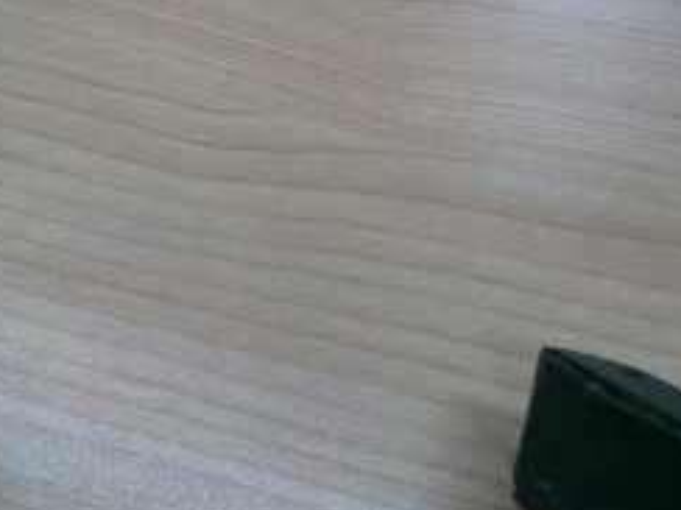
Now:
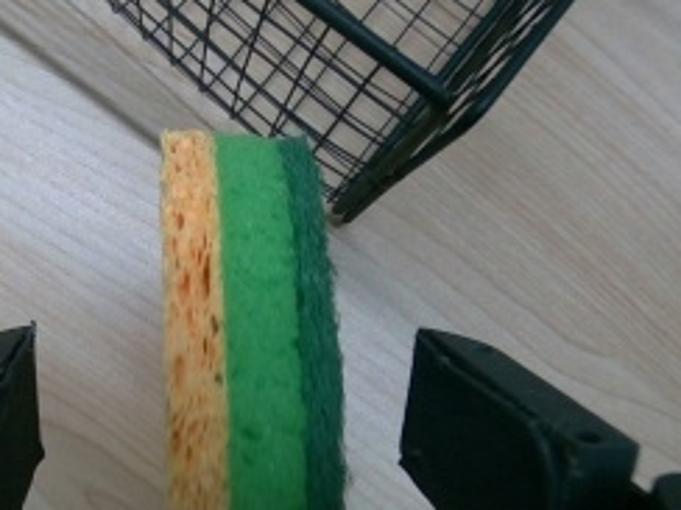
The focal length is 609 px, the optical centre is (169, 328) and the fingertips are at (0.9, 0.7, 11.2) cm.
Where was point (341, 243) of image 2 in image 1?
out of view
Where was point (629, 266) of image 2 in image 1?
[256, 22]
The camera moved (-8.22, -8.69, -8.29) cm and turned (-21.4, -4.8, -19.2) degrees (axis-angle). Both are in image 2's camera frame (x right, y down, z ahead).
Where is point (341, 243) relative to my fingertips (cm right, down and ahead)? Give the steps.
Match in image 1: out of view, so can't triangulate
Depth ≈ 19.0 cm
Right of the camera = (x - centre x) · depth / focal length = (341 - 169) · 19.0 / 609 = 5.4 cm
Down from the camera = (y - centre y) · depth / focal length = (243 - 328) · 19.0 / 609 = -2.7 cm
Offset = (right, down, depth) - fingertips = (5.4, -2.7, 19.0) - (0.9, 0.7, 11.2) = (4.5, -3.4, 7.8) cm
Between the fingers? no
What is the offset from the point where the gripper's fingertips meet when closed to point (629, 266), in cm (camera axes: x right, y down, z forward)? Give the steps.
Match in image 1: (256, 22)
Lens distortion: small
With the camera's turn undone = (256, 22) rotated by (21.4, 4.8, 19.2) degrees = (523, -279)
Disparity in y = -279 - 266 = -545 px
Pixels from centre = -279 - 328 = -607 px
Depth = (focal length · move down - pixels from centre · move ahead) / disparity = (609 · (-8.69) - (-607) · (-8.29)) / (-545) = (-5292.21 - 5032.03) / (-545) = -10324.24 / (-545) = 18.9 cm
Right of the camera = (x - centre x) · depth / focal length = (629 - 169) · 18.9 / 609 = 14.3 cm
Down from the camera = (y - centre y) · depth / focal length = (266 - 328) · 18.9 / 609 = -1.9 cm
Offset = (right, down, depth) - fingertips = (14.3, -1.9, 18.9) - (0.9, 0.7, 11.2) = (13.4, -2.6, 7.7) cm
Between the fingers? no
